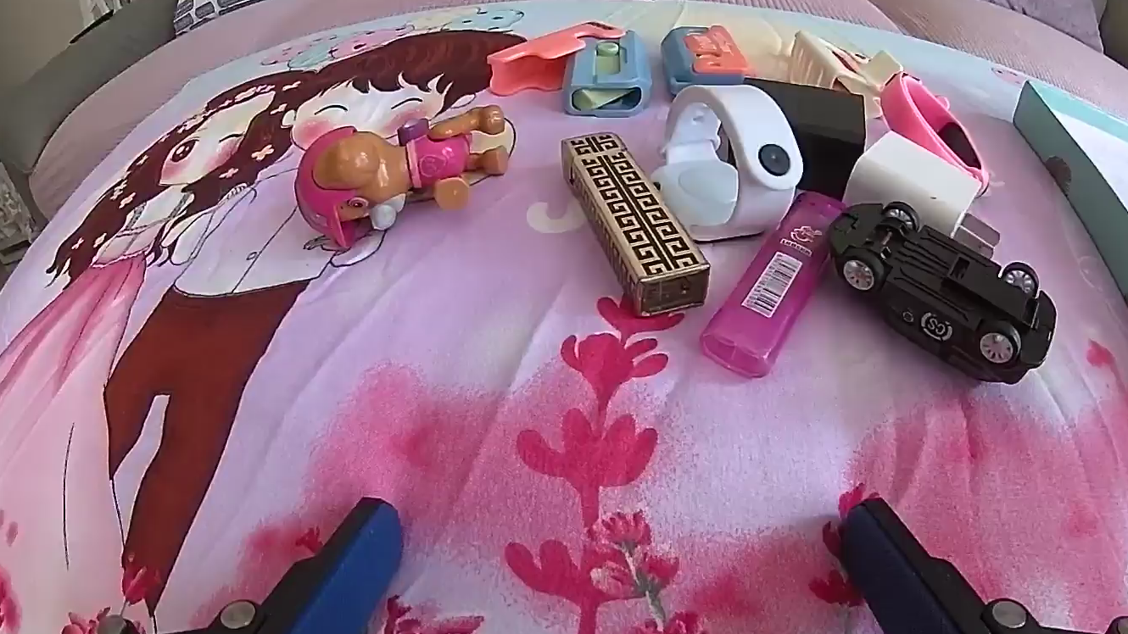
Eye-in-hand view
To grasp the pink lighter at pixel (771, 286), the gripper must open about 2 centimetres.
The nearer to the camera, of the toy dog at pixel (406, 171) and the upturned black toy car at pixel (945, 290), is the upturned black toy car.
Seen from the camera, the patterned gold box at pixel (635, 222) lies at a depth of 14 centimetres.
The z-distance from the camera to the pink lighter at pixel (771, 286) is 13 centimetres.
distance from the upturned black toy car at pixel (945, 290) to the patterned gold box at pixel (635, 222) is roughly 9 centimetres
